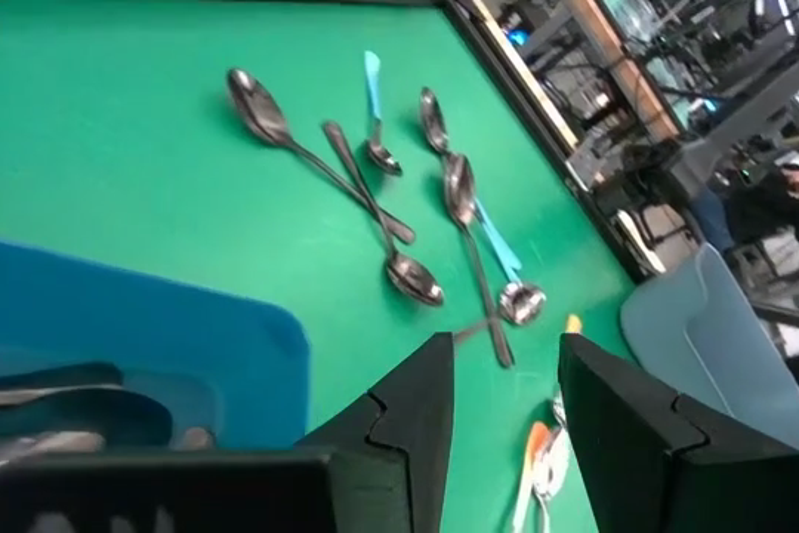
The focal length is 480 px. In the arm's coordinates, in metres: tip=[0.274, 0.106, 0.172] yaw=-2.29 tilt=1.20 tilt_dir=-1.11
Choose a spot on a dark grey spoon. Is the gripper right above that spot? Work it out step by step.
Dark grey spoon: pixel (460, 179)
Going straight down, the gripper lands at: (204, 500)
Gap right in the image ≈ 0.125 m
Gap up in the image ≈ 0.293 m
Image right, in the arm's axes = (cos(yaw), sin(yaw)) = (cos(-2.29), sin(-2.29)) = (-0.659, -0.752)
Image up, in the arm's axes = (-sin(yaw), cos(yaw)) = (0.752, -0.659)
Move = gap right × image right + gap up × image up = 0.125 × (-0.659, -0.752) + 0.293 × (0.752, -0.659) = (0.138, -0.287) m
Target = tip + move = (0.274, 0.106) + (0.138, -0.287) = (0.412, -0.181) m
Distance to move = √(0.138² + (-0.287)²) = 0.318 m
Lined up (within 0.02 m)? 0.318 ≥ 0.02, so no
